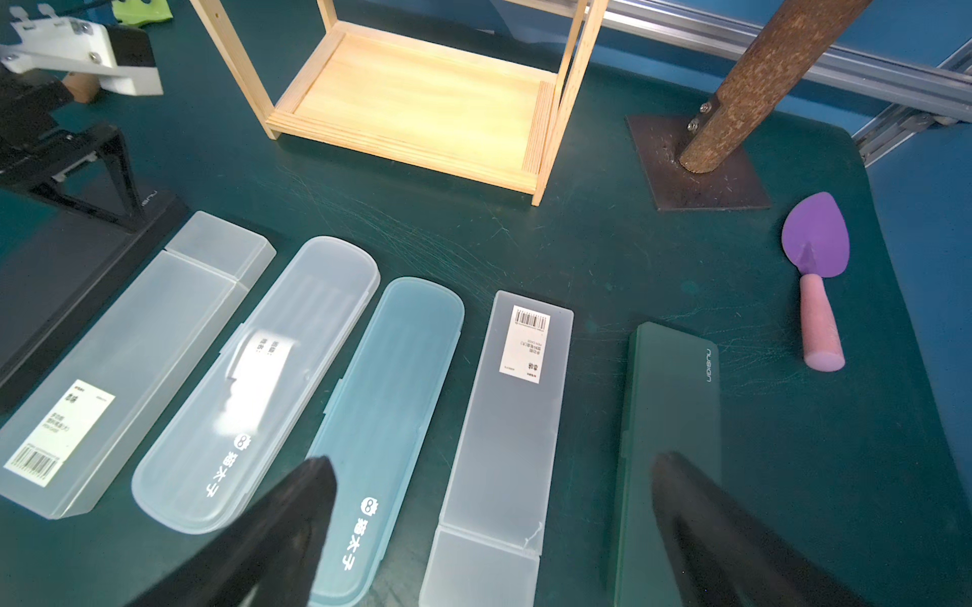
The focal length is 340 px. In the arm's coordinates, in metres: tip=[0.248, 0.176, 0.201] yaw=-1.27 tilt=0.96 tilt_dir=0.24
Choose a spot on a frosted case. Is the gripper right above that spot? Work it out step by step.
Frosted case: at (514, 421)
Where the gripper would land: (468, 482)
Gap right in the image: about 0.034 m
Gap up in the image: about 0.040 m
Image right, in the arm's axes = (cos(yaw), sin(yaw)) = (cos(-1.27), sin(-1.27)) = (0.296, -0.955)
Image up, in the arm's axes = (-sin(yaw), cos(yaw)) = (0.955, 0.296)
Move = gap right * image right + gap up * image up = 0.034 * (0.296, -0.955) + 0.040 * (0.955, 0.296) = (0.048, -0.021) m
Goal = tip + move = (0.248, 0.176) + (0.048, -0.021) = (0.296, 0.155) m
Distance to move = sqrt(0.048^2 + (-0.021)^2) = 0.052 m
Lined up (within 0.02 m)? 0.052 >= 0.02, so no
